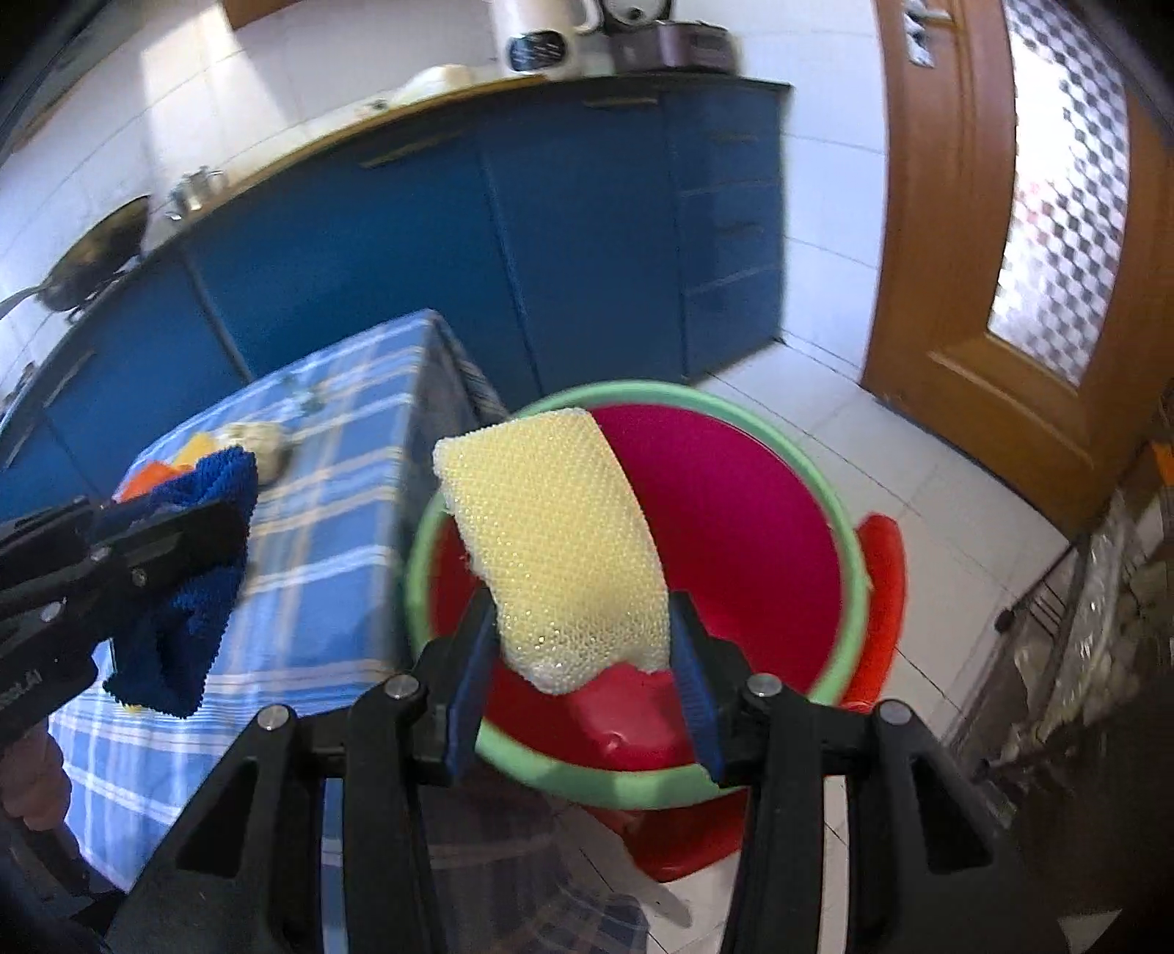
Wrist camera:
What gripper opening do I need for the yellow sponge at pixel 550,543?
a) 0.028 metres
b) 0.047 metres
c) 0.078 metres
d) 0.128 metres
b) 0.047 metres

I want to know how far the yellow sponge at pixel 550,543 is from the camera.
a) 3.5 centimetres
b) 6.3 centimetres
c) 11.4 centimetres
c) 11.4 centimetres

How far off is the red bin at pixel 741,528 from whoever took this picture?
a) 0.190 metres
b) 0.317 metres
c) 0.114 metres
b) 0.317 metres

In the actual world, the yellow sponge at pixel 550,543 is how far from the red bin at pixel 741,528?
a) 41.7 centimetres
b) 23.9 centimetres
b) 23.9 centimetres

